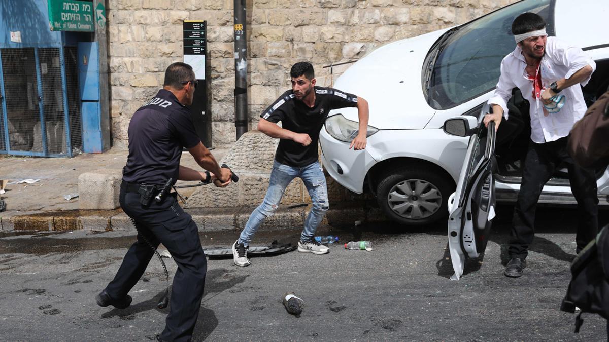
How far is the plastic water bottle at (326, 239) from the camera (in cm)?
621.5
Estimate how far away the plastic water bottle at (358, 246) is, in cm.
590.2
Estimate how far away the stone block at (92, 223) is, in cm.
723.4
